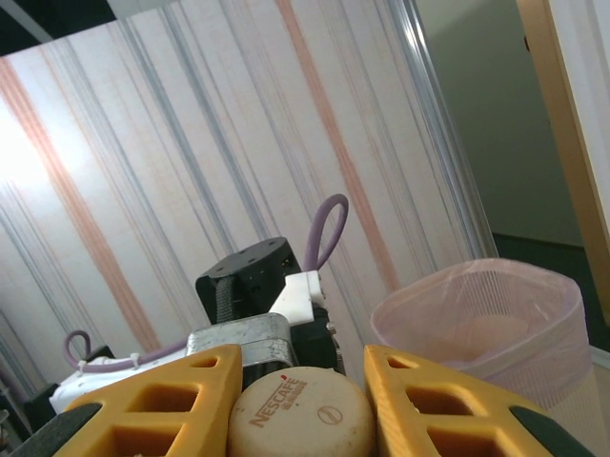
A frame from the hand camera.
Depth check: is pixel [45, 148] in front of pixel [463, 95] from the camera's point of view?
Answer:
Yes
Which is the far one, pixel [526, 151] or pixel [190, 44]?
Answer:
Pixel [526, 151]
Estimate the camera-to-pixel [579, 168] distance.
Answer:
683 mm
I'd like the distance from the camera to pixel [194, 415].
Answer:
63 mm
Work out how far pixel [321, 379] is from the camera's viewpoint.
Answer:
81 mm
